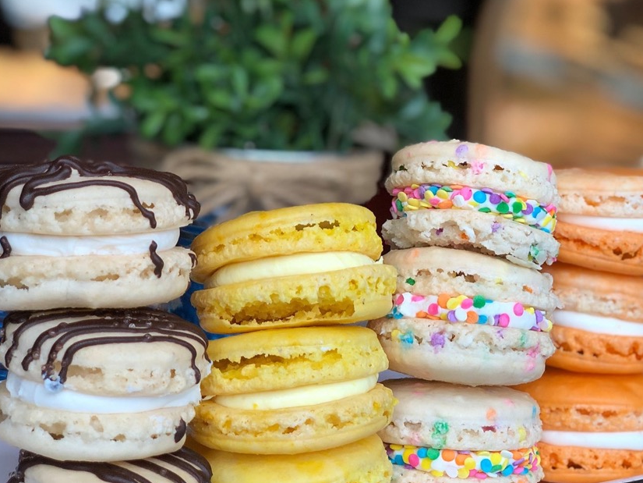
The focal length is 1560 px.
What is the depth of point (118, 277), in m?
0.349
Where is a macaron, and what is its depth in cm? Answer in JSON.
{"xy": [96, 381], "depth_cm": 34.3}
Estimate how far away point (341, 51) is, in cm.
50.1
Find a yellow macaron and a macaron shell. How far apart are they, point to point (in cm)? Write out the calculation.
Yellow macaron: pixel (292, 270), depth ~ 37.9 cm
Macaron shell: pixel (298, 300), depth ~ 37.5 cm
Difference across the image ~ 0.7 cm
Depth difference = 37.9 - 37.5 = 0.4 cm
Distance = sqrt(difference across the image**2 + depth difference**2) = sqrt(0.7**2 + 0.4**2) = 0.8 cm
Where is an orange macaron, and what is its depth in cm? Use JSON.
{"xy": [598, 427], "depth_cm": 42.5}
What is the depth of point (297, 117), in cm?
51.9
